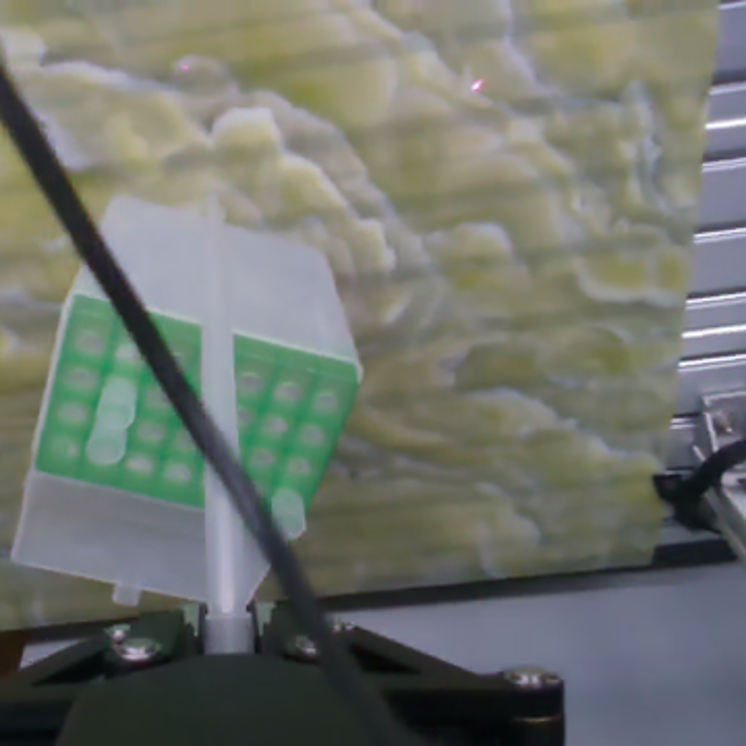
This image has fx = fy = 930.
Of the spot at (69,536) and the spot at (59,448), the spot at (69,536) is lower.
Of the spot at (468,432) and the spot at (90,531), the spot at (90,531) is higher.
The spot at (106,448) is 5.7 inches above the table.
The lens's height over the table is 18.0 inches.
